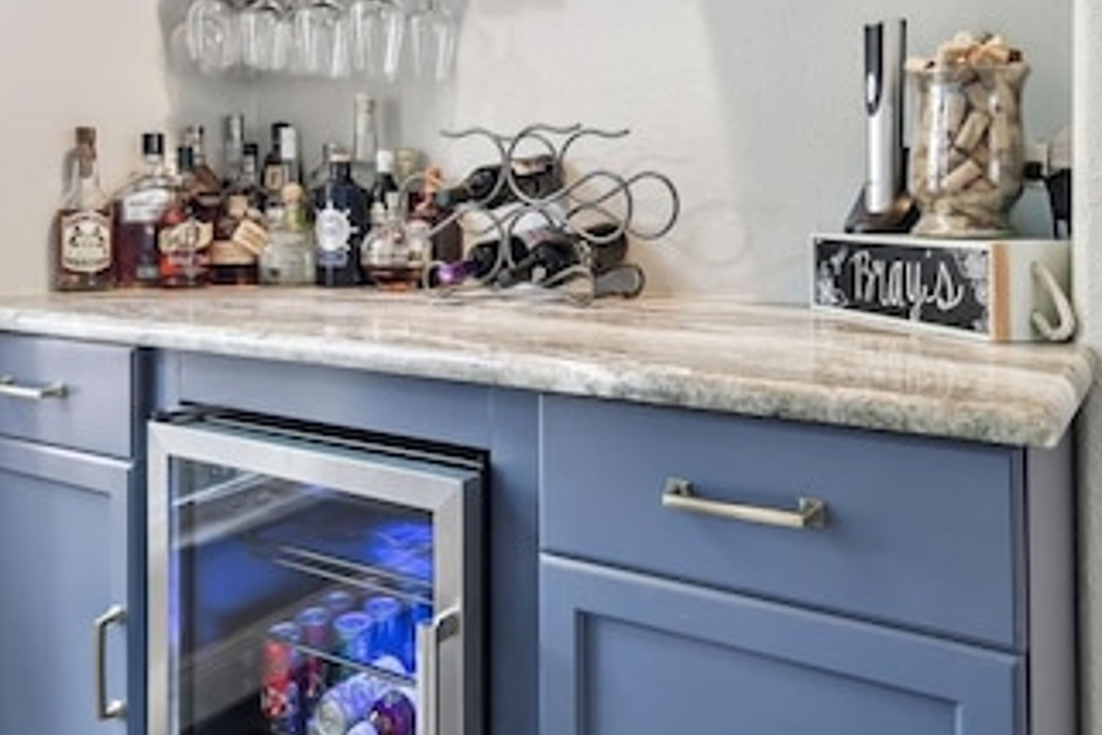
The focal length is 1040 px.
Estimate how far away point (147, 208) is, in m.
1.96
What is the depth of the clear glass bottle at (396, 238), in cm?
189.1
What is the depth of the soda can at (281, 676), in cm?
144.6
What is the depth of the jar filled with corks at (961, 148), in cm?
129.1
